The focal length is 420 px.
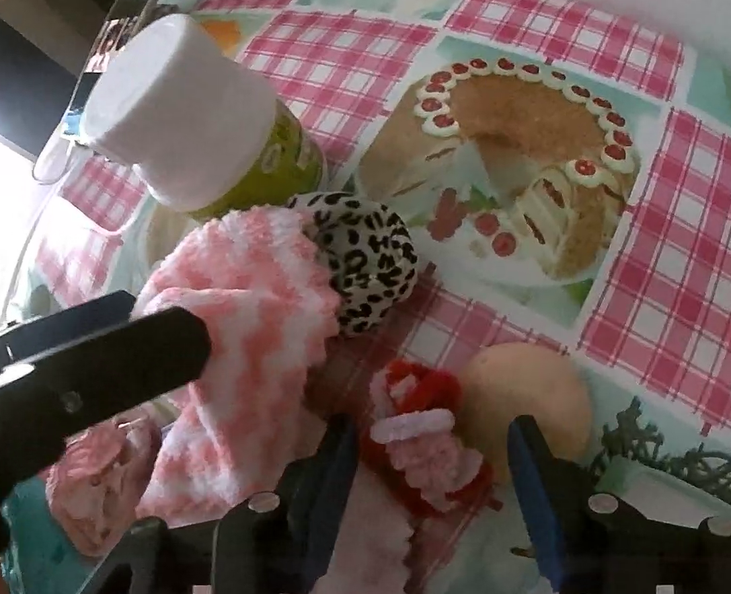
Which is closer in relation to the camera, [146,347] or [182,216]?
[146,347]

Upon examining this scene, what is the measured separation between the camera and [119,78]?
0.329ft

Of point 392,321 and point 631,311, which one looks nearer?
point 631,311

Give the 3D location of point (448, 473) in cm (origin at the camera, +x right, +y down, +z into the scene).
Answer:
(2.1, 4.6, 10.0)

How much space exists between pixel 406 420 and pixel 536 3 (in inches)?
8.49

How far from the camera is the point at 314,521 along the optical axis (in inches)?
2.97

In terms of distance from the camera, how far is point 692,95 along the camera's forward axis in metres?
0.13

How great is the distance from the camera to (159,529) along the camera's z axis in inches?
2.76

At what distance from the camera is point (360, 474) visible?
4.87 inches

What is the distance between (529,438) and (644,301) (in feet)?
0.24

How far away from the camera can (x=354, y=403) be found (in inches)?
6.01

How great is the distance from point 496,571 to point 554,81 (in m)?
0.20

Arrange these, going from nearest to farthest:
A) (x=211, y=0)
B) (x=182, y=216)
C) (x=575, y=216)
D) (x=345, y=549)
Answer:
(x=345, y=549) < (x=575, y=216) < (x=182, y=216) < (x=211, y=0)

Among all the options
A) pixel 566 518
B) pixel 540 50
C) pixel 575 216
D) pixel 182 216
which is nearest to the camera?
pixel 566 518

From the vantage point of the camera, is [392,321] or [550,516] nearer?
[550,516]

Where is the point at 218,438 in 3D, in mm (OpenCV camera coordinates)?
(-41, 37, 103)

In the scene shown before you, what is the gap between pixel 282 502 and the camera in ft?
0.26

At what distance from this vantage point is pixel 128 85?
95 millimetres

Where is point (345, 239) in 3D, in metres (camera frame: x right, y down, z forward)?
(-0.007, -0.018, 0.129)

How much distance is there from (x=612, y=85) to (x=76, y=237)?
342mm

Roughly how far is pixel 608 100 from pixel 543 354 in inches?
4.68

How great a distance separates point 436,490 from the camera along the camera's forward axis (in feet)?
0.34

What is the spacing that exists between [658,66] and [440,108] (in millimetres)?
111
